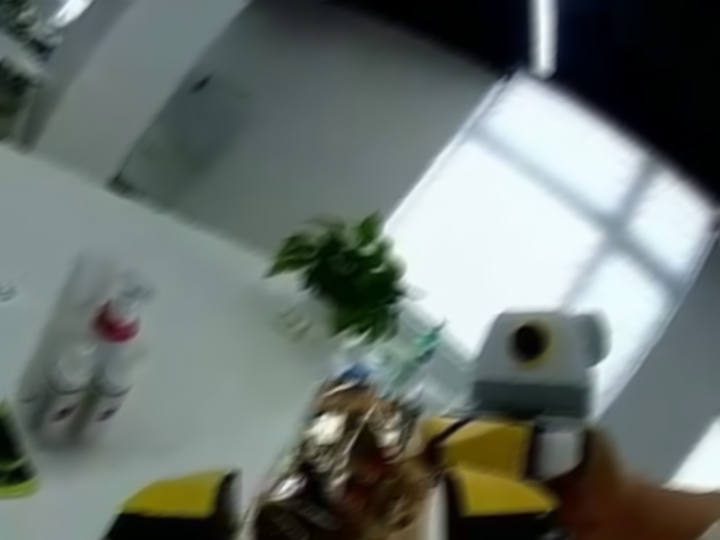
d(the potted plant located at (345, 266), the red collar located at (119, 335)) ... 0.77 m.
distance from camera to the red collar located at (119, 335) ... 0.33 m.
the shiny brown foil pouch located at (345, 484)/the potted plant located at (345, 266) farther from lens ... The potted plant.
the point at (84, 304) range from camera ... 0.29 m.
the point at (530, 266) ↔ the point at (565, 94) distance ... 1.20 m.
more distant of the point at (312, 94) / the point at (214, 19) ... The point at (312, 94).
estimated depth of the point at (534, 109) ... 2.56 m.
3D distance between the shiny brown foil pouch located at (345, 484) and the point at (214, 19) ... 2.98 m.
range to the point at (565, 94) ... 2.51 m.
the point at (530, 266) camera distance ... 2.41 m.
